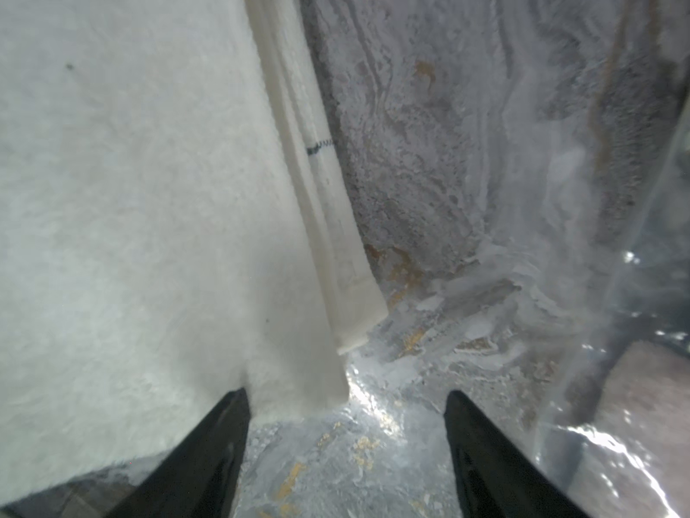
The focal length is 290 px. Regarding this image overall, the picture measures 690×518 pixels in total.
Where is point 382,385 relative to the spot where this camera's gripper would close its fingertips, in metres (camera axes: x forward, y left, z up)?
(0.040, -0.017, -0.009)

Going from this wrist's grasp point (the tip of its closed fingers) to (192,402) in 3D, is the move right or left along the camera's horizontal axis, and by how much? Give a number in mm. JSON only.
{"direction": "left", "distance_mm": 55}

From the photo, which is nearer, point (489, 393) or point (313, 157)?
point (313, 157)

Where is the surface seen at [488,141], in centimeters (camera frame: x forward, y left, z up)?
(11.5, -5.8, 4.5)

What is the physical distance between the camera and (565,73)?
0.110 m

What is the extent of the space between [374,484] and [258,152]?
0.507 ft

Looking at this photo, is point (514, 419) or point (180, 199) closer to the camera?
point (180, 199)

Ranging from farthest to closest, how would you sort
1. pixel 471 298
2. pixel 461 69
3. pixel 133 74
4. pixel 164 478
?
1. pixel 471 298
2. pixel 461 69
3. pixel 133 74
4. pixel 164 478

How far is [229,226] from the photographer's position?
9.9 centimetres

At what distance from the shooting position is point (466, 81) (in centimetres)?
11.0

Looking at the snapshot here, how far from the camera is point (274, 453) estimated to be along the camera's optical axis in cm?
14.4

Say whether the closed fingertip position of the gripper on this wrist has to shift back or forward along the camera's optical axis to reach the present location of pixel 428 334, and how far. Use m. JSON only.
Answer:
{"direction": "forward", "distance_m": 0.036}

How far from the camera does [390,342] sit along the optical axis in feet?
0.440

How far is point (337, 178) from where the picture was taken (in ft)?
0.356

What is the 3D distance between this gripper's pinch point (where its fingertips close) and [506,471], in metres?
0.048

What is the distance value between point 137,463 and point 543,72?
9.46 inches

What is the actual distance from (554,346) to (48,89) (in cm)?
20.6

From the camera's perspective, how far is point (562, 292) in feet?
0.422

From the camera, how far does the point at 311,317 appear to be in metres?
0.108

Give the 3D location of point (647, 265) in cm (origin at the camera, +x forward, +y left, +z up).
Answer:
(12.5, -13.2, -0.3)

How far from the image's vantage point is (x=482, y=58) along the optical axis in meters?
0.108

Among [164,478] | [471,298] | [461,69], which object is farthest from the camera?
[471,298]

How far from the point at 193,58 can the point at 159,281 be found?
67 millimetres

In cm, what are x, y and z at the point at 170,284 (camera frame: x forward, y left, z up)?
(9.8, 5.9, -0.8)

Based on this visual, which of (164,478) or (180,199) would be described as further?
(180,199)

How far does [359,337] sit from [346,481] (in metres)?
0.079

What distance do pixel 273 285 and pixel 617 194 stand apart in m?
0.144
